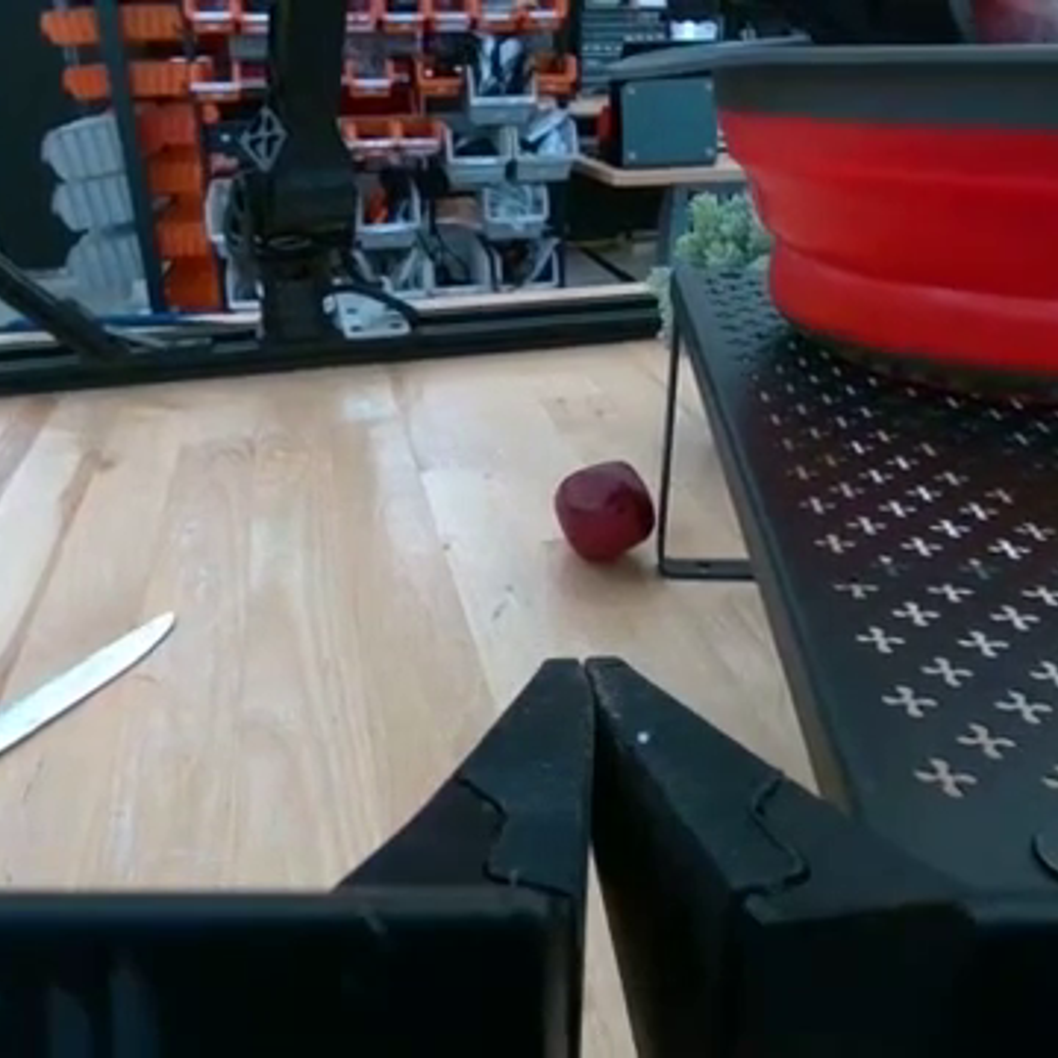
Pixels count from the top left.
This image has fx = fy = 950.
the dark red fruit near <603, 498>_width: 4 cm
